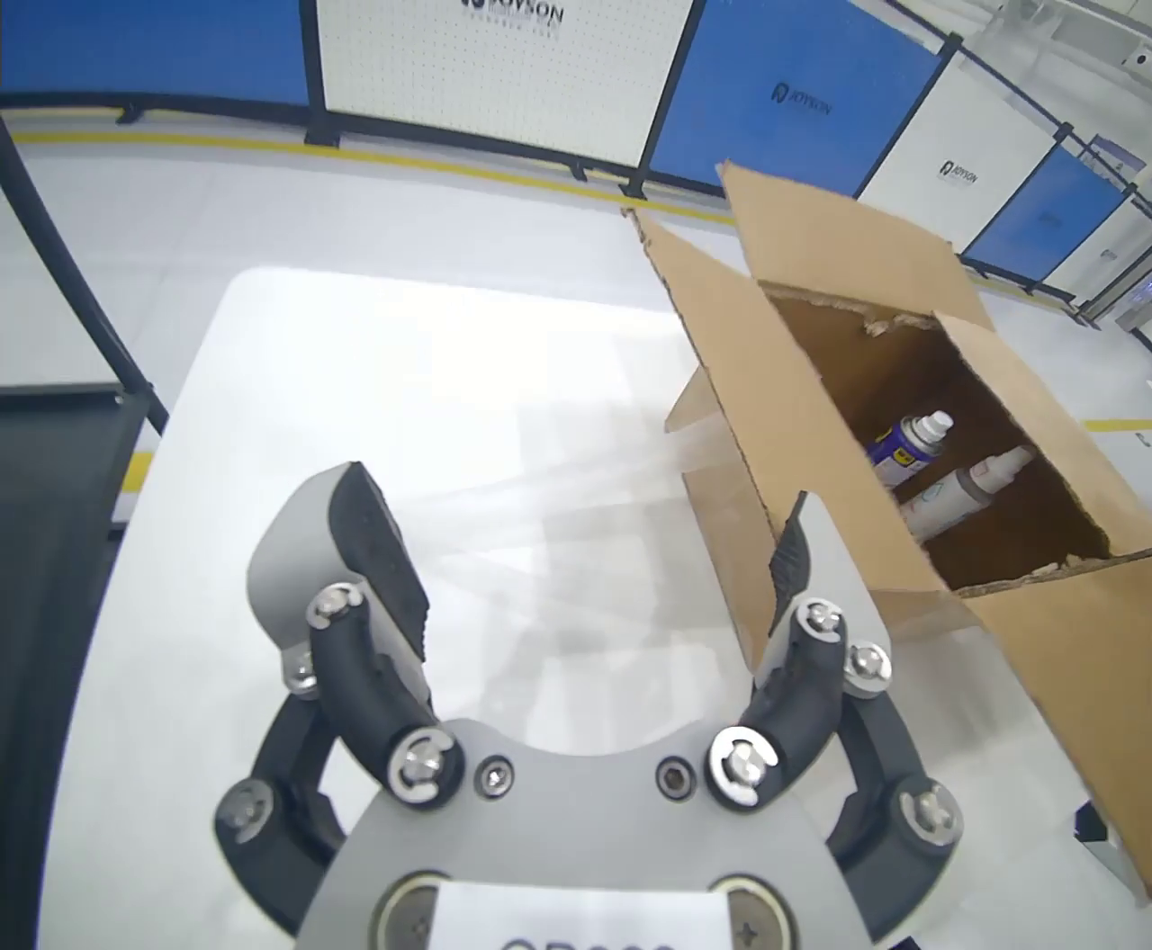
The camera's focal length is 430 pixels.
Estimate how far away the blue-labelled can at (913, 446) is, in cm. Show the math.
Real size ≈ 4.4 cm
Endpoints: (897, 423), (927, 464)
Size in the image = √((927 - 897)² + (464 - 423)²) = 51 px
Depth = focal length × real size / size in the image = 430 × 4.4 / 51 = 37.1 cm
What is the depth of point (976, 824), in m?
0.29
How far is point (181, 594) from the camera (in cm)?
24.0
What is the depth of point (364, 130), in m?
1.89
